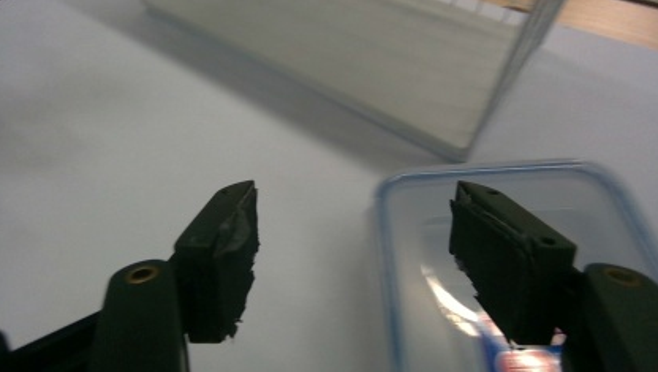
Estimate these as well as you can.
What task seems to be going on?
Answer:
Possibly reaching toward a clear plastic container
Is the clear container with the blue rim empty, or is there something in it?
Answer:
It seems to have something blue, red and white in it, partly hidden by the gripper.
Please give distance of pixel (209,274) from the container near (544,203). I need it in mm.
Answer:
248 mm
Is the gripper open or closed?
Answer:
The gripper is open, with a wide gap between its two fingers.
